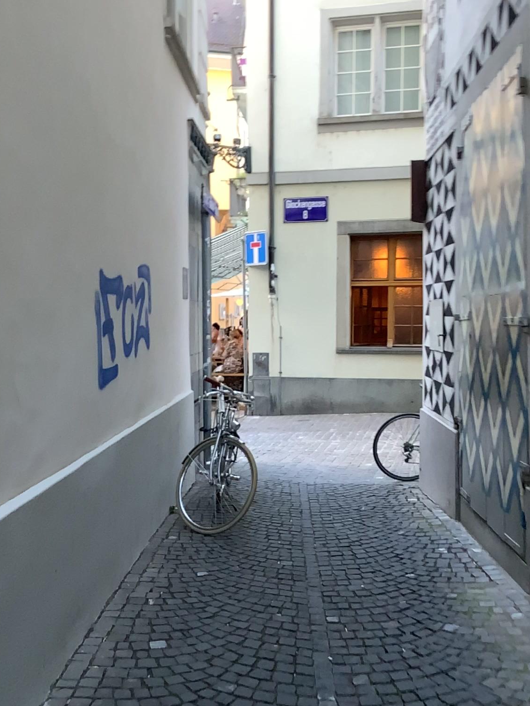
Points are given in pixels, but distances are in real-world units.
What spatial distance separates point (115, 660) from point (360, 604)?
1311 millimetres

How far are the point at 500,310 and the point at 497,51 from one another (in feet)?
4.63

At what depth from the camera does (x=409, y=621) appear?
11.3ft

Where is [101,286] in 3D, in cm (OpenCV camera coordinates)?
(-81, -33, 368)

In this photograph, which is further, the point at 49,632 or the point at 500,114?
the point at 500,114

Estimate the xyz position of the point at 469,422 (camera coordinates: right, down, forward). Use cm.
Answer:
(137, 46, 495)

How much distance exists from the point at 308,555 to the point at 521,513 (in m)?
1.35

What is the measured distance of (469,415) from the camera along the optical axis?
194 inches

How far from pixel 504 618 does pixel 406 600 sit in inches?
19.7

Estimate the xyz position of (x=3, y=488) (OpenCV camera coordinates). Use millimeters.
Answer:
(-829, 432, 2353)

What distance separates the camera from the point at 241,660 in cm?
303

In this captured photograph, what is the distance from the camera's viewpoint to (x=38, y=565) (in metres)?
2.59

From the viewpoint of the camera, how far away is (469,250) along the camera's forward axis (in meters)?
4.98

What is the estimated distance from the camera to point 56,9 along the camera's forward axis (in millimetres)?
2951

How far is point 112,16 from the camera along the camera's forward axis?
393 centimetres

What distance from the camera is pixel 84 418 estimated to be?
11.0 feet

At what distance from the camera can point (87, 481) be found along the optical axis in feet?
10.8

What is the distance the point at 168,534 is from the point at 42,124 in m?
2.92

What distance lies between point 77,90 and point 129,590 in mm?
2400
